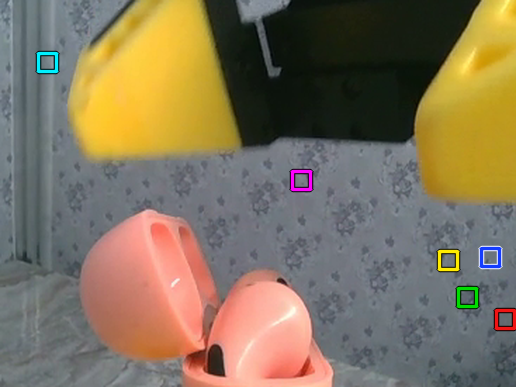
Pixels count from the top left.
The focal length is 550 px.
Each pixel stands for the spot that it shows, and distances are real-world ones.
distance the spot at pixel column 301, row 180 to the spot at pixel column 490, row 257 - 24.9 cm
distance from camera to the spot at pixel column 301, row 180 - 72.9 cm
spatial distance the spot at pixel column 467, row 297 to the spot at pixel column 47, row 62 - 66.1 cm
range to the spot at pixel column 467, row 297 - 69.4 cm
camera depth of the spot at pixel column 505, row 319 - 68.5 cm
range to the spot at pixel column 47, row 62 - 79.8 cm
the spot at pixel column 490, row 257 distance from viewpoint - 67.5 cm
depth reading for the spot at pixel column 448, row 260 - 69.2 cm
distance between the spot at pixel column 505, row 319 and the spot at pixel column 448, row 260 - 10.1 cm
